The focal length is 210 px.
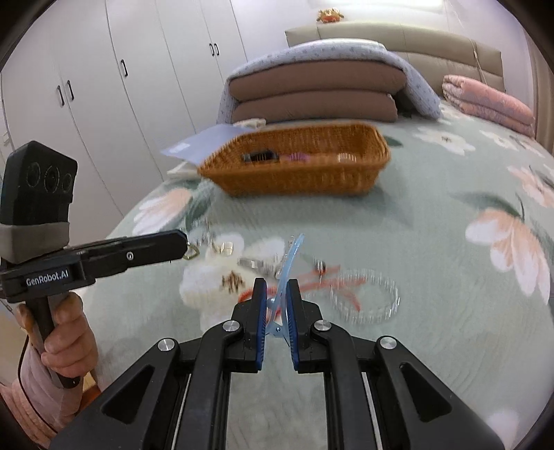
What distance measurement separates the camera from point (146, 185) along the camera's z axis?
1.082 m

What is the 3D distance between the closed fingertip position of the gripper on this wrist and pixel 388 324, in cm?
10.2

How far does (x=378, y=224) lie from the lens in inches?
9.15

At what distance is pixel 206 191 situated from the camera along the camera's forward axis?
38.8cm

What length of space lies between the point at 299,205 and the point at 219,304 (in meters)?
0.168

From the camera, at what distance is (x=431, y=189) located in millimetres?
258

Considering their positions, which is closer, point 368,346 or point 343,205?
point 368,346

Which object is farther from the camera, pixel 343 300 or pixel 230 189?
pixel 230 189

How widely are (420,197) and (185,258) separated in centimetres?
33.5

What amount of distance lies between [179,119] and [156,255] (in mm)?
1424

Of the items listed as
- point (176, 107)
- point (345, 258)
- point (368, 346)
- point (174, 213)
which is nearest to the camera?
point (368, 346)

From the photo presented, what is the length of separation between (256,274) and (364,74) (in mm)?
675

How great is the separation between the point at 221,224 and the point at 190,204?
0.367 feet

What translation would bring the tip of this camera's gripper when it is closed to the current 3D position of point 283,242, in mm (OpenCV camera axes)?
(7, -23, 116)

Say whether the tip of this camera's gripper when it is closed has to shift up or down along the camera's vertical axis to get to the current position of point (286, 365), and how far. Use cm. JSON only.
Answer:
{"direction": "down", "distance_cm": 6.9}

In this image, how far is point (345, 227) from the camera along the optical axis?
9.53 inches

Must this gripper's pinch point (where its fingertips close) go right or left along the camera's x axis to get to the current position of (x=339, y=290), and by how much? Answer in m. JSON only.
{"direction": "right", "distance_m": 0.057}

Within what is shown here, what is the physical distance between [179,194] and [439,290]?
46.7 centimetres

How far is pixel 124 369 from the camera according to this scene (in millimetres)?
149

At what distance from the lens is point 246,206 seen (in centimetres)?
31.9

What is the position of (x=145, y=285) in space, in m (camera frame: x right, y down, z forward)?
(-0.173, 0.072, 0.238)

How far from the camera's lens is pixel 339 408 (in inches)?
1.59

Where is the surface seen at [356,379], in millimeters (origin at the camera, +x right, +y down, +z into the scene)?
(25, 46, 50)

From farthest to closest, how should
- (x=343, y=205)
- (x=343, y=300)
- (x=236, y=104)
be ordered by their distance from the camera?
(x=236, y=104), (x=343, y=205), (x=343, y=300)

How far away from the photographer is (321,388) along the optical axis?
12.3 cm

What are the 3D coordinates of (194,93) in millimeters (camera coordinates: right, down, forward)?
(-586, -986, 1219)
